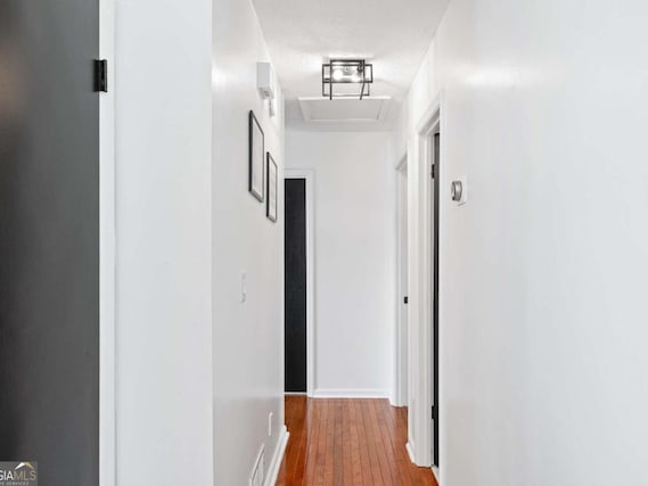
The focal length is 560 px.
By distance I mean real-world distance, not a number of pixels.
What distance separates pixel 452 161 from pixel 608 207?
1.50 metres

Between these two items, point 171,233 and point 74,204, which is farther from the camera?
point 171,233

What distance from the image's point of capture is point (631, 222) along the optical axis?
1.02 metres

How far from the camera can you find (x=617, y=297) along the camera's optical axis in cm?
106

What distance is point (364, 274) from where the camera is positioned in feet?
17.2

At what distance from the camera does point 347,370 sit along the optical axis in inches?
206

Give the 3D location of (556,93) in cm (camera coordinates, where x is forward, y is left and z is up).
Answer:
(135, -56, 36)

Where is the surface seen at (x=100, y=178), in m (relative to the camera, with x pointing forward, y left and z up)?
(1.57, 0.62, 0.18)

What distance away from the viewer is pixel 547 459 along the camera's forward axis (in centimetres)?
141

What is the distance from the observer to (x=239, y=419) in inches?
87.3

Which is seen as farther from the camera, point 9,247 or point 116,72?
point 116,72

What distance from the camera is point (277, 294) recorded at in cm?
365

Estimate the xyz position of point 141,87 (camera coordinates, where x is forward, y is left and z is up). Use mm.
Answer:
(1663, 535, 458)

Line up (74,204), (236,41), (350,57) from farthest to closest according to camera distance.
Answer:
(350,57) → (236,41) → (74,204)

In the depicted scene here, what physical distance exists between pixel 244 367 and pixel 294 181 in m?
3.15

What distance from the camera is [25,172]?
1.19 meters

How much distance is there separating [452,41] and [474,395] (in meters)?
1.54

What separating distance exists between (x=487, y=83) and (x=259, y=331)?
1.57 meters

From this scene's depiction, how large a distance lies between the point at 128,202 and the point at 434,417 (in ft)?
8.55

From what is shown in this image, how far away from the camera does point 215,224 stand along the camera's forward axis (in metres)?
1.78

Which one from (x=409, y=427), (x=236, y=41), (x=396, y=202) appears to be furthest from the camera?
(x=396, y=202)

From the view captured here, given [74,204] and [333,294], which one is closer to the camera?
[74,204]

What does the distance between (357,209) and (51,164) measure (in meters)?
4.08
